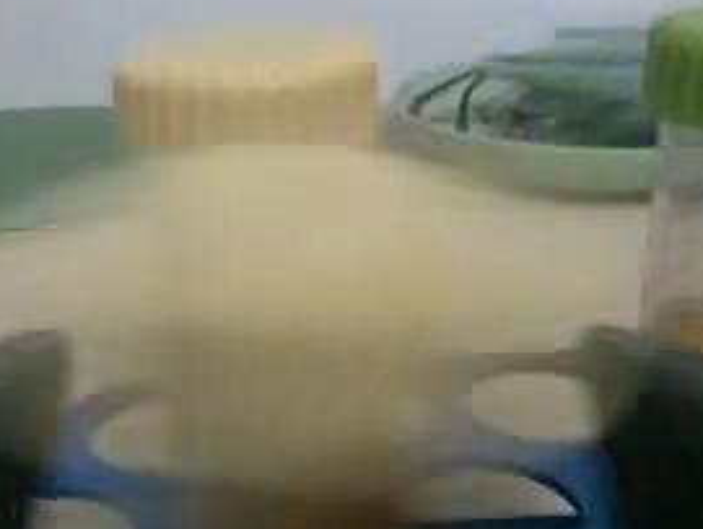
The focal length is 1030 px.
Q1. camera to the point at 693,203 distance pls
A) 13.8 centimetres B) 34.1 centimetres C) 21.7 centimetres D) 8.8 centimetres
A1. A)

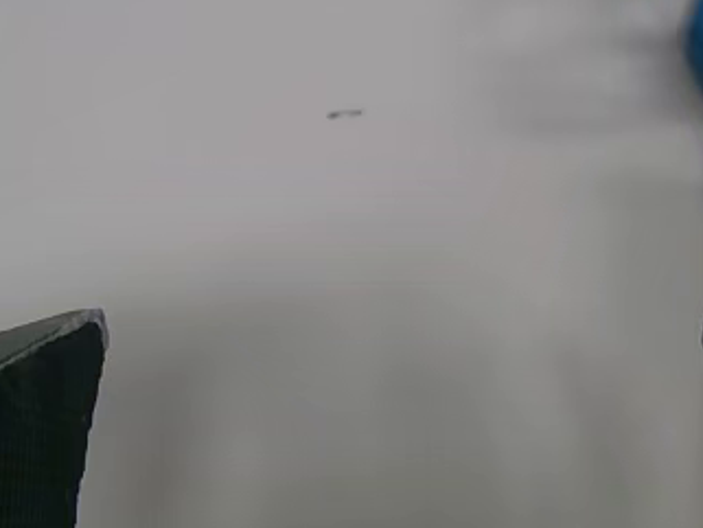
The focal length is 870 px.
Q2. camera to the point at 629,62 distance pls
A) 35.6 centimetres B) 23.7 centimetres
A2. B)

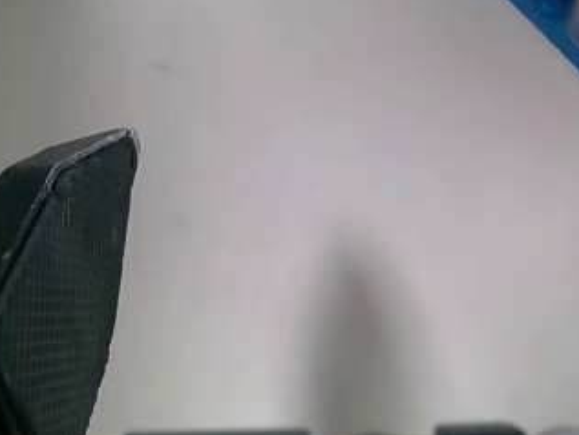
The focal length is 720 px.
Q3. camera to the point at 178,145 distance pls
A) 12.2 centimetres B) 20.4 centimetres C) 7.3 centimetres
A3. B)

